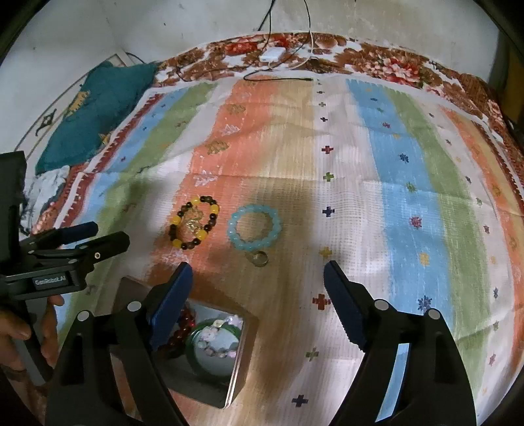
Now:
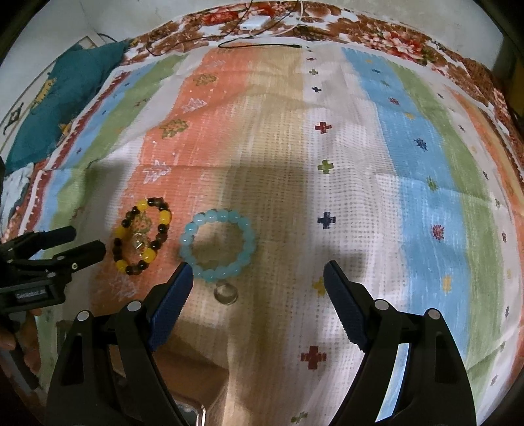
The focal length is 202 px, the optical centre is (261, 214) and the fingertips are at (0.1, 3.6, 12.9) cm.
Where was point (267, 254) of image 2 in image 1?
[289, 232]
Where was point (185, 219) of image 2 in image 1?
[231, 211]
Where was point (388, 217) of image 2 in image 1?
[372, 209]
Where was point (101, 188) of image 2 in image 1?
[152, 189]
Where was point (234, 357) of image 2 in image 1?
[264, 304]
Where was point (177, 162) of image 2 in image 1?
[221, 172]
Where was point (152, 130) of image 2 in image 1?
[199, 147]
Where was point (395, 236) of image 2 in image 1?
[378, 222]
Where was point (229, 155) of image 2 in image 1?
[260, 169]
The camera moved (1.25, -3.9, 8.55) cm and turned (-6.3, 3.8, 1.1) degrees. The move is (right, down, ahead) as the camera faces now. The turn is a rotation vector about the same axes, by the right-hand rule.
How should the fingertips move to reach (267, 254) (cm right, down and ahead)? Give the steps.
In image 1: (289, 232)
Lens distortion: small
Corrected for the turn = (289, 232) rotated by (6.3, -3.8, -1.1) degrees = (275, 209)
Parallax in y = 209 − 254 = -45 px
Pixels from centre = 209 − 214 = -5 px
Depth = (focal length × move down − pixels from centre × move ahead) ÷ parallax = (202 × (-3.9) − (-5) × 8.55) ÷ (-45) = (-787.8 − (-42.75)) ÷ (-45) = -745.05 ÷ (-45) = 16.6 cm
Right of the camera = (x − centre x) × depth ÷ focal length = (267 − 261) × 16.6 ÷ 202 = 0.5 cm
Down from the camera = (y − centre y) × depth ÷ focal length = (254 − 214) × 16.6 ÷ 202 = 3.3 cm
Offset = (right, down, depth) − fingertips = (0.5, 3.3, 16.6) − (0.1, 3.6, 12.9) = (0.4, -0.3, 3.7) cm
Between the fingers? no
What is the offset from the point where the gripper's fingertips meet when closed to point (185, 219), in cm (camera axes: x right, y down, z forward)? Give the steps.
In image 1: (231, 211)
Lens distortion: small
Corrected for the turn = (231, 211) rotated by (6.3, -3.8, -1.1) degrees = (217, 189)
Parallax in x = 217 − 185 = 32 px
Pixels from centre = 217 − 261 = -44 px
Depth = (focal length × move right − pixels from centre × move ahead) ÷ parallax = (202 × 1.25 − (-44) × 8.55) ÷ 32 = (252.5 − (-376.2)) ÷ 32 = 628.7 ÷ 32 = 19.6 cm
Right of the camera ≈ -7.7 cm
Down from the camera ≈ 0.5 cm
Offset = (right, down, depth) − fingertips = (-7.7, 0.5, 19.6) − (0.1, 3.6, 12.9) = (-7.8, -3.1, 6.7) cm
Between the fingers? no
